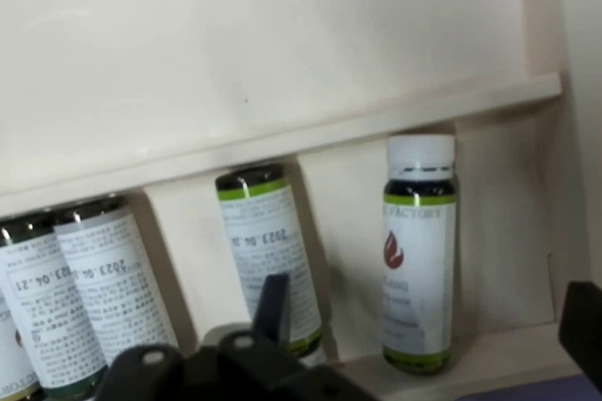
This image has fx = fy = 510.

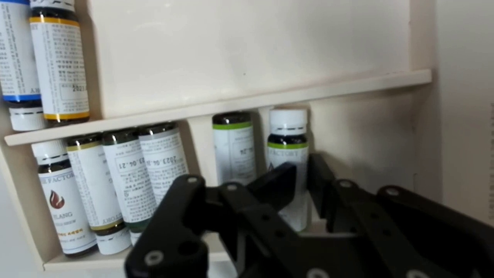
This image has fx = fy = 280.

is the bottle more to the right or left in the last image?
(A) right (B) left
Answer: (B) left
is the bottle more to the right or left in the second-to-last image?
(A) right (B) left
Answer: (A) right
